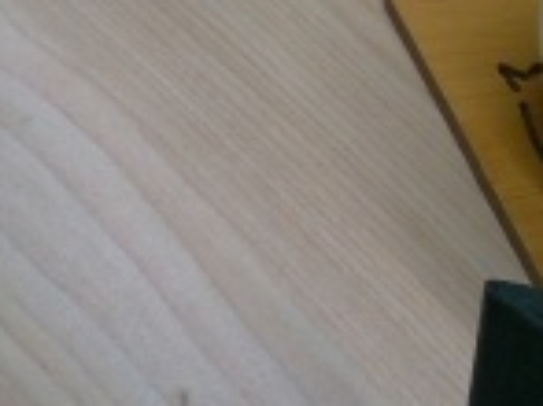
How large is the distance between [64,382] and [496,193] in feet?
0.397

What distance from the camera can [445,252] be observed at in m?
0.205

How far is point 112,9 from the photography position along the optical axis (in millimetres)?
212

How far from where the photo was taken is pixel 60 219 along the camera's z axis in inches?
6.82

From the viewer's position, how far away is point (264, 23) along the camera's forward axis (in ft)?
0.743

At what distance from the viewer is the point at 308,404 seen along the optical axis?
0.558ft

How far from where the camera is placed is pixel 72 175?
180mm

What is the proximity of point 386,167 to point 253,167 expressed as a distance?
0.036m

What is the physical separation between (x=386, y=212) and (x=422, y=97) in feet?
0.138

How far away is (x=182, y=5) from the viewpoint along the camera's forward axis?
0.220 meters

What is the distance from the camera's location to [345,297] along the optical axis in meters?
0.188

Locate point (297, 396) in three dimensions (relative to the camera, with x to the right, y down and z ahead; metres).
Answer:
(0.005, 0.041, 0.170)

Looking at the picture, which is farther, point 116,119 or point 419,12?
point 419,12

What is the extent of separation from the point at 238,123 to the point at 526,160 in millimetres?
78

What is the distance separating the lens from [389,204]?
207 millimetres

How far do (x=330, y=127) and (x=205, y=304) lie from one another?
0.064 meters

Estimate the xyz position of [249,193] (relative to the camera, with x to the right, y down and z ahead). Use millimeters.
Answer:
(-6, -2, 194)

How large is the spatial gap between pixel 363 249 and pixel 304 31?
0.068 m

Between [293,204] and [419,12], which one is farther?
[419,12]

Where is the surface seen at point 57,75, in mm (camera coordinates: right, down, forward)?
(-53, -31, 194)
